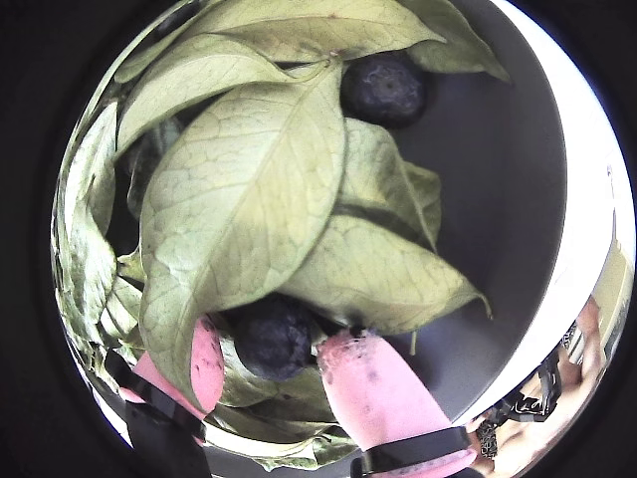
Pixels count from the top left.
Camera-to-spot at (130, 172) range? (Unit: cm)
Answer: 9.3 centimeters
